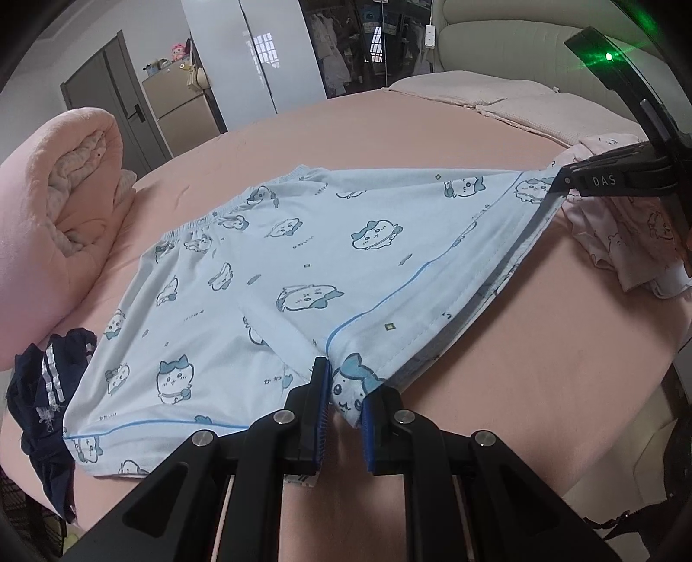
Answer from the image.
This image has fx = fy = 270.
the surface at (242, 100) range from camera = 169 cm
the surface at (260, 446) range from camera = 6 cm
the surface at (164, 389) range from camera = 16 cm
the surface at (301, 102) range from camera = 161 cm
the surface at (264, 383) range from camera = 15 cm
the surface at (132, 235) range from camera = 38 cm
